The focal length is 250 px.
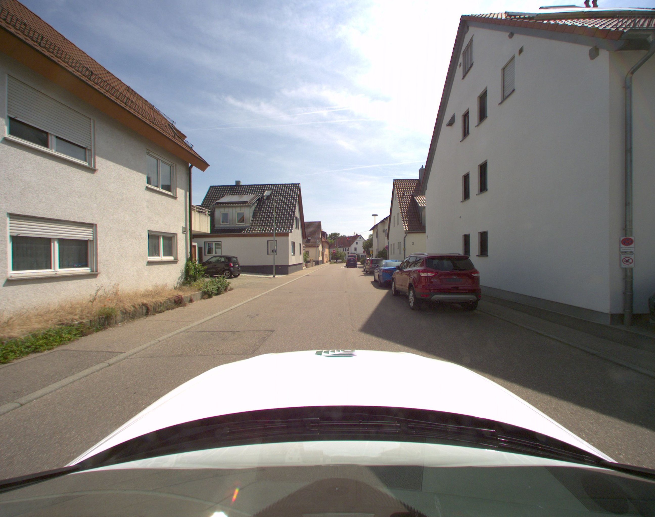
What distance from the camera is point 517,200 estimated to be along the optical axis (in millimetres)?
7951

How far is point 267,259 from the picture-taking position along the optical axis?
23.1 meters

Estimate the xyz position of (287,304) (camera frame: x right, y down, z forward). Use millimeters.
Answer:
(-1534, 1592, 8393)

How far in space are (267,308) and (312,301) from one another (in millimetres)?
1812

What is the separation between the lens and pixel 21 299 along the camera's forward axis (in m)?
4.94

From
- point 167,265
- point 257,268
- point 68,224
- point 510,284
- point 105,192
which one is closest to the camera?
point 68,224

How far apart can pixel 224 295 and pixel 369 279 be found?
10072mm

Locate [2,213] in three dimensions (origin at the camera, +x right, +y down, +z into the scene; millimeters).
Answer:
(-6261, -821, 4661)

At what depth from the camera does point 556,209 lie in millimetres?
6476

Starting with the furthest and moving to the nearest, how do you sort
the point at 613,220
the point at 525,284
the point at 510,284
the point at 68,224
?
the point at 510,284 > the point at 525,284 > the point at 68,224 > the point at 613,220

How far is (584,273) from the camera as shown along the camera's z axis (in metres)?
5.75

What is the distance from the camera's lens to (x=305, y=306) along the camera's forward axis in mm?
7889

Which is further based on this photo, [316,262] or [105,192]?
[316,262]

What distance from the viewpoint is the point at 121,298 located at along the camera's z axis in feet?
21.9

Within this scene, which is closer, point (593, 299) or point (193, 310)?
point (593, 299)

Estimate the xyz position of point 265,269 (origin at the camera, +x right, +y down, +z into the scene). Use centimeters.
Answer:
(-627, 121, 2322)

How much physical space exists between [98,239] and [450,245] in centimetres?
1400

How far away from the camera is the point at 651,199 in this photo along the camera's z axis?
521cm

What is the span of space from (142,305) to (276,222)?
1788 cm

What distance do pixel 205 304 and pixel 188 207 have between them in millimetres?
4512

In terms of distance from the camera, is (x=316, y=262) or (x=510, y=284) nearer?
(x=510, y=284)

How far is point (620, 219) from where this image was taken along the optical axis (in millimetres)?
5240

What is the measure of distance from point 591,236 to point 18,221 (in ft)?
40.2
